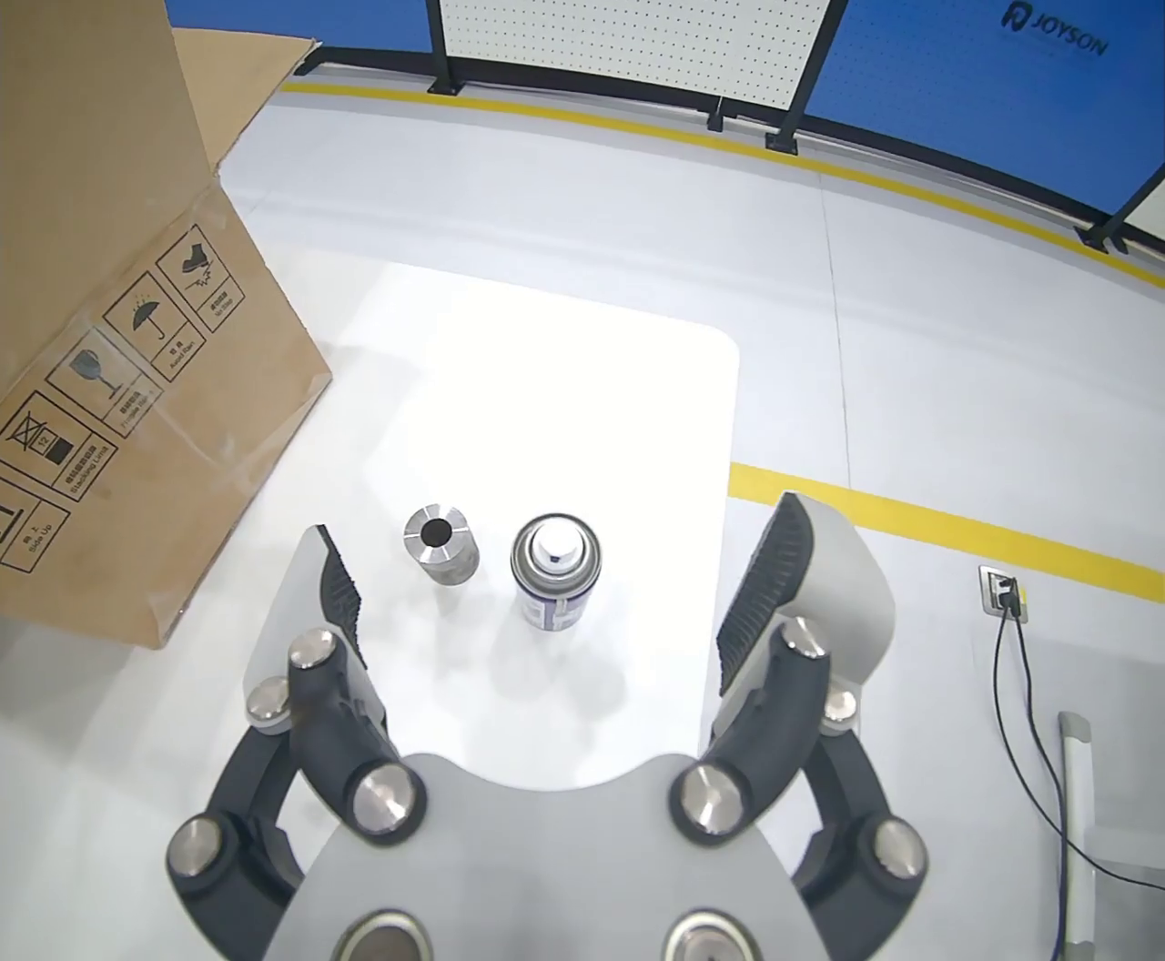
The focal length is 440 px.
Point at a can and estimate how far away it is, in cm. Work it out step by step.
Pixel: (556, 559)
Edge pixels: (512, 572), (599, 572)
Size in pixels = 599 - 512 = 87 px
True size: about 4.3 cm
Distance = focal length * true size / size in pixels = 440 * 4.3 / 87 = 21.7 cm
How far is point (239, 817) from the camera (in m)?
0.069
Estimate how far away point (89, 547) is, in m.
0.215
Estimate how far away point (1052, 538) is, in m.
1.006
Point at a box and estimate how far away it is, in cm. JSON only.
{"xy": [159, 369], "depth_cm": 22.5}
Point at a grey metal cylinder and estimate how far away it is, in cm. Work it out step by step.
Pixel: (439, 539)
Edge pixels: (415, 559), (471, 531)
Size in pixels = sqrt((471 - 415)^2 + (559 - 531)^2) = 63 px
True size: about 3.5 cm
Distance = focal length * true size / size in pixels = 440 * 3.5 / 63 = 24.4 cm
